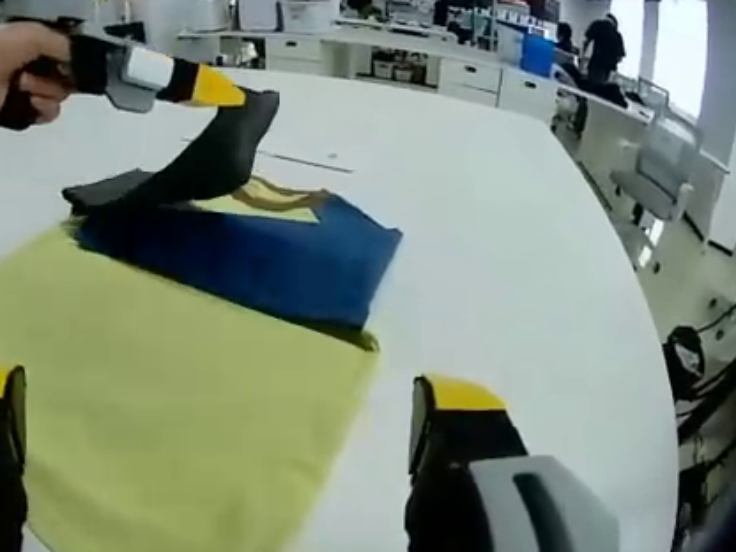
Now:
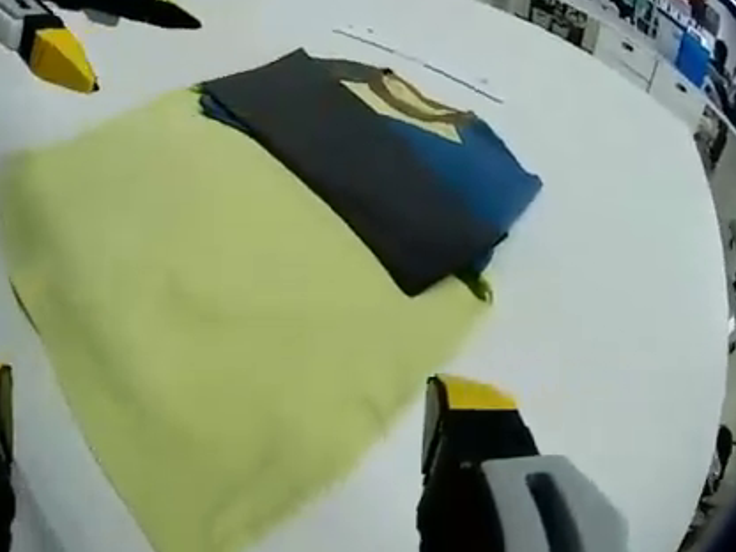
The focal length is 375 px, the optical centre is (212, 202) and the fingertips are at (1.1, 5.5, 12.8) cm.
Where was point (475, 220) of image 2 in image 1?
[347, 284]
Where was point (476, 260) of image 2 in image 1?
[357, 318]
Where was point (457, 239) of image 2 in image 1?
[338, 303]
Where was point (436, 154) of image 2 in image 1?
[299, 237]
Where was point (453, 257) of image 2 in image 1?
[336, 321]
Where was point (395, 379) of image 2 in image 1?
[316, 435]
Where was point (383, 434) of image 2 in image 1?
[320, 484]
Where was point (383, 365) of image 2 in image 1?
[303, 426]
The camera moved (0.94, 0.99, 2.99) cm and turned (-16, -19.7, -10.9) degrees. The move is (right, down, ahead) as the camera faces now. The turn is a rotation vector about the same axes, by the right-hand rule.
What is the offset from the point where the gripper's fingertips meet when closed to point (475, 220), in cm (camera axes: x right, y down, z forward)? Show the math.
In image 1: (347, 284)
Lens distortion: too large to triangulate
Depth by eye ≈ 22.7 cm
Right of the camera ≈ 19.3 cm
Down from the camera ≈ 1.3 cm
Offset = (right, down, depth) − fingertips = (19.3, 1.3, 22.7) − (1.1, 5.5, 12.8) = (18.2, -4.2, 9.9) cm
Between the fingers? no
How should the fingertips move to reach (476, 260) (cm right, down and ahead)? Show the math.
In image 1: (357, 318)
Lens distortion: too large to triangulate
Depth by eye ≈ 20.1 cm
Right of the camera ≈ 17.5 cm
Down from the camera ≈ 3.9 cm
Offset = (right, down, depth) − fingertips = (17.5, 3.9, 20.1) − (1.1, 5.5, 12.8) = (16.4, -1.6, 7.3) cm
Between the fingers? no
